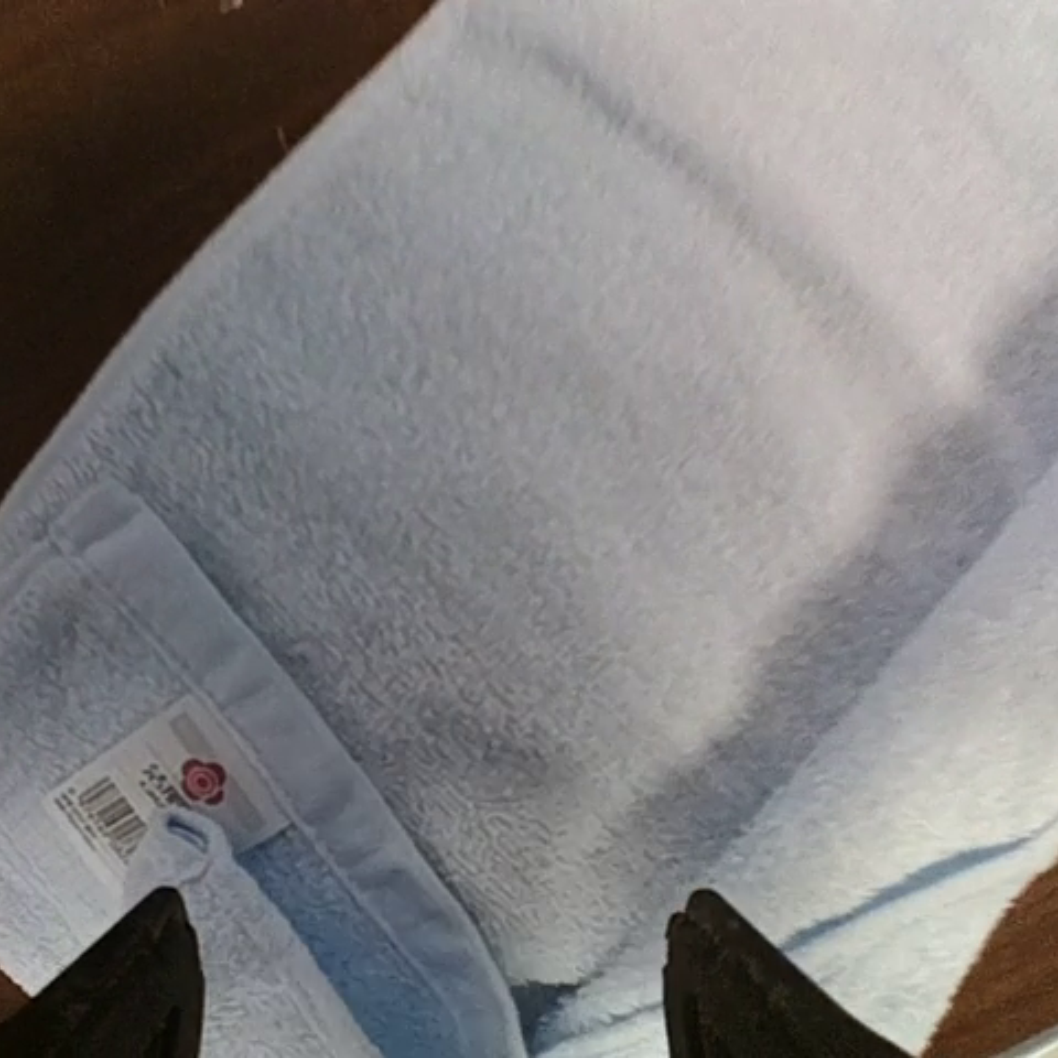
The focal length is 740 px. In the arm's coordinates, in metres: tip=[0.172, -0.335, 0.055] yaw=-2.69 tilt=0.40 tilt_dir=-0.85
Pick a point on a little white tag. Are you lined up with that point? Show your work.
Little white tag: pixel (181, 761)
Spot straight below the gripper: (454, 831)
Gap right in the image: about -0.052 m
Gap up in the image: about 0.011 m
Image right, in the arm's axes = (cos(yaw), sin(yaw)) = (cos(-2.69), sin(-2.69)) = (-0.900, -0.436)
Image up, in the arm's axes = (-sin(yaw), cos(yaw)) = (0.436, -0.900)
Move = gap right * image right + gap up * image up = -0.052 * (-0.900, -0.436) + 0.011 * (0.436, -0.900) = (0.052, 0.013) m
New position = tip + move = (0.172, -0.335) + (0.052, 0.013) = (0.224, -0.322) m
Distance to move = sqrt(0.052^2 + 0.013^2) = 0.054 m
Lined up (within 0.02 m)? 0.054 >= 0.02, so no
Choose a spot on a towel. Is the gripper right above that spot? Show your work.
Towel: pixel (589, 419)
Spot straight below the gripper: (454, 831)
Gap right in the image: about 0.022 m
Gap up in the image: about 0.074 m
Image right, in the arm's axes = (cos(yaw), sin(yaw)) = (cos(-2.69), sin(-2.69)) = (-0.900, -0.436)
Image up, in the arm's axes = (-sin(yaw), cos(yaw)) = (0.436, -0.900)
Move = gap right * image right + gap up * image up = 0.022 * (-0.900, -0.436) + 0.074 * (0.436, -0.900) = (0.012, -0.076) m
New position = tip + move = (0.172, -0.335) + (0.012, -0.076) = (0.184, -0.411) m
Distance to move = sqrt(0.012^2 + (-0.076)^2) = 0.077 m
Lined up (within 0.02 m)? 0.077 >= 0.02, so no
